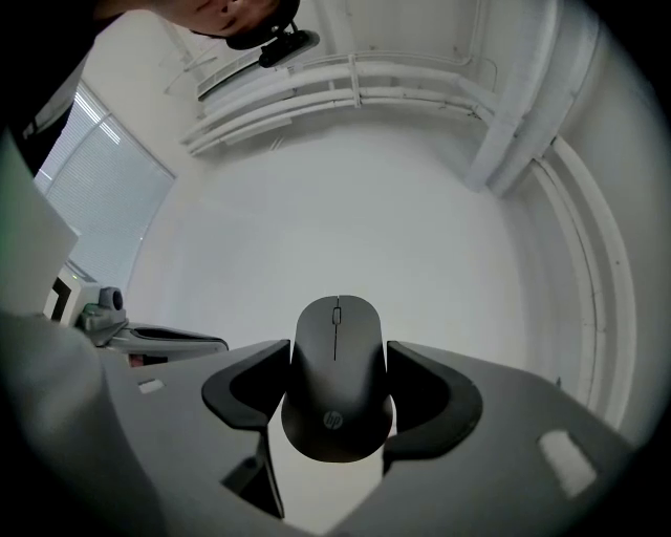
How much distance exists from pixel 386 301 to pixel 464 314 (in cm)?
38.3

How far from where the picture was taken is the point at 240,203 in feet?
3.646

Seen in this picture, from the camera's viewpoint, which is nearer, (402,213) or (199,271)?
(402,213)

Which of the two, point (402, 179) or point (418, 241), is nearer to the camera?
point (418, 241)

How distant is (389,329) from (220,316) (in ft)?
3.176

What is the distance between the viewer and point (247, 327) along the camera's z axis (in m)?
0.774

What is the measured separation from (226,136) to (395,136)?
1665 mm

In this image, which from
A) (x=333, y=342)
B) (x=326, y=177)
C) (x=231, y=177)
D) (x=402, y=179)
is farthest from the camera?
(x=231, y=177)

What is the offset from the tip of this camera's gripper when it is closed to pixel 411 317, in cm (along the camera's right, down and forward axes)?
(33.7, 17.2, 54.1)

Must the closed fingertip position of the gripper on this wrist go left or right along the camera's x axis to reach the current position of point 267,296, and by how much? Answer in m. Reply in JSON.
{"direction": "left", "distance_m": 0.365}

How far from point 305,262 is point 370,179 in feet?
2.184

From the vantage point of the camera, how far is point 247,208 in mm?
1071

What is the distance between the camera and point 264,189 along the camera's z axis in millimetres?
1101

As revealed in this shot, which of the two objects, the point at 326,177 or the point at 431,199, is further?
the point at 326,177

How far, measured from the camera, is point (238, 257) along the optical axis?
93.6cm

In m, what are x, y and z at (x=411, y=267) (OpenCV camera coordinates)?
(0.355, 0.007, 0.715)

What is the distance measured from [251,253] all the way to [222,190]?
36.68 inches

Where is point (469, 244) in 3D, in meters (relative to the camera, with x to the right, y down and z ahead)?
(0.698, -0.114, 0.692)

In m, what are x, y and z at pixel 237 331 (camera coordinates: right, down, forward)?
(-0.564, 0.372, 0.779)

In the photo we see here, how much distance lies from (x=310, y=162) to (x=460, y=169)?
1120mm

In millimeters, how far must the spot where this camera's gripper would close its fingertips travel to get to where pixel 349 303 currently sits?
32

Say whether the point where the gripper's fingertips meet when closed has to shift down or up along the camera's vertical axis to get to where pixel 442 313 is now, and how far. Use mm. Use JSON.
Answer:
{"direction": "down", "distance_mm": 158}

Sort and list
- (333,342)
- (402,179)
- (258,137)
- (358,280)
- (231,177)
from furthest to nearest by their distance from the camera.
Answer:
(258,137) → (231,177) → (402,179) → (358,280) → (333,342)

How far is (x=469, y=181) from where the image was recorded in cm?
77.7

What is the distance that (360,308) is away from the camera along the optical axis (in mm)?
114

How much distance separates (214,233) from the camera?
107.7 centimetres

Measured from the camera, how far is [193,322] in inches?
34.12
